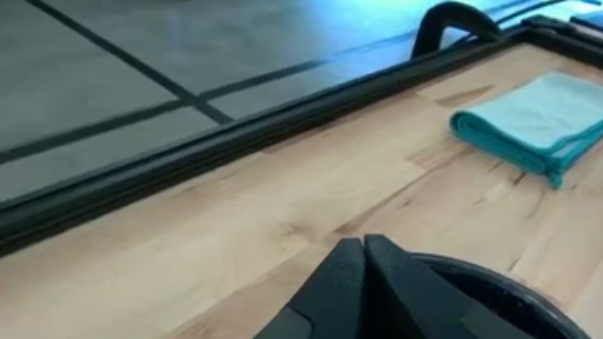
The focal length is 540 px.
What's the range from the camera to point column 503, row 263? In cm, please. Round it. Somewhere near 33 centimetres.
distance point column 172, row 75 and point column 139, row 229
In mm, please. Looks like 2184 millimetres.
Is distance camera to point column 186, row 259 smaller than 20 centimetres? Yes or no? No
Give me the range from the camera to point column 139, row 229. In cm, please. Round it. The camera is 31 centimetres from point column 139, row 229.
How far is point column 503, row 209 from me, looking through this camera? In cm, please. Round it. Its depth is about 38 centimetres.
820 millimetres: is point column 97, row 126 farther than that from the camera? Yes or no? Yes
